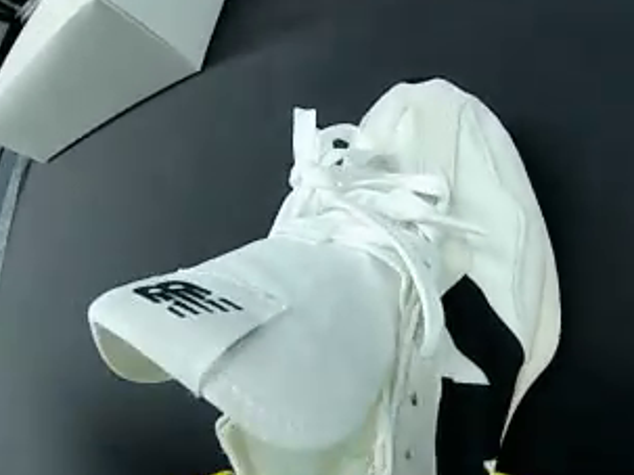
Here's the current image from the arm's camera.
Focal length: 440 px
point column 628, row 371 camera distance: 16 centimeters.
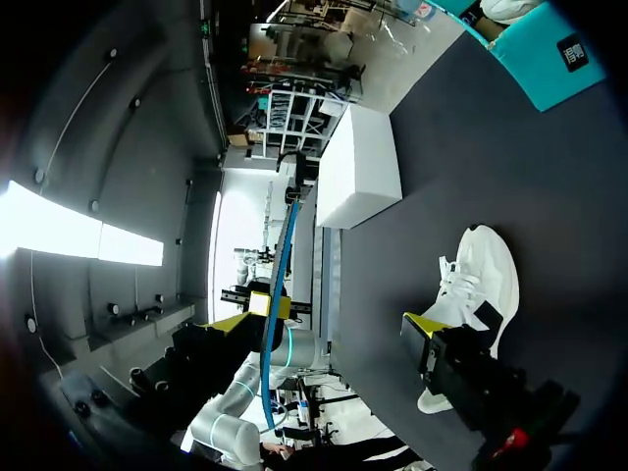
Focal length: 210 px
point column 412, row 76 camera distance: 143 centimeters.
